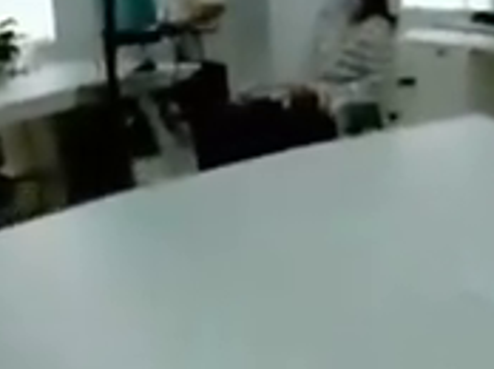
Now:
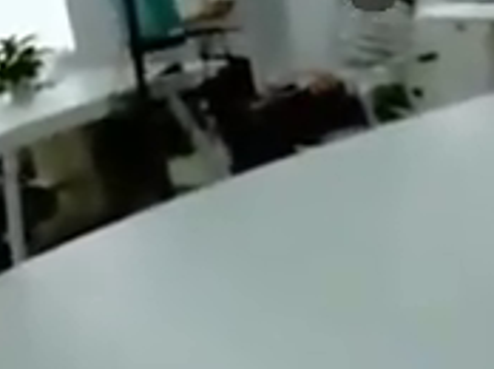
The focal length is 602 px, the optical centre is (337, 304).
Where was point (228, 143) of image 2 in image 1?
[198, 150]
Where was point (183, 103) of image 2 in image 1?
[153, 102]
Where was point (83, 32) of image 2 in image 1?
[64, 23]
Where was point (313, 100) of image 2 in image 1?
[285, 112]
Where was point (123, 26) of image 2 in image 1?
[100, 18]
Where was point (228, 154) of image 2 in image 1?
[196, 161]
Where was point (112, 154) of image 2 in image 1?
[77, 148]
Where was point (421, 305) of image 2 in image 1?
[365, 330]
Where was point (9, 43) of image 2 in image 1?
out of view
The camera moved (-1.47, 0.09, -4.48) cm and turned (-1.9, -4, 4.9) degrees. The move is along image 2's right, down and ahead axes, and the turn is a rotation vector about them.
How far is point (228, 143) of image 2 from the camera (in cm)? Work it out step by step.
Match in image 1: (198, 150)
Lens distortion: too large to triangulate
Depth by eye ≈ 234.9 cm
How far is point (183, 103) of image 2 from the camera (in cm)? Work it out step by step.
Match in image 1: (153, 102)
Lens distortion: too large to triangulate
Depth by eye ≈ 215.1 cm
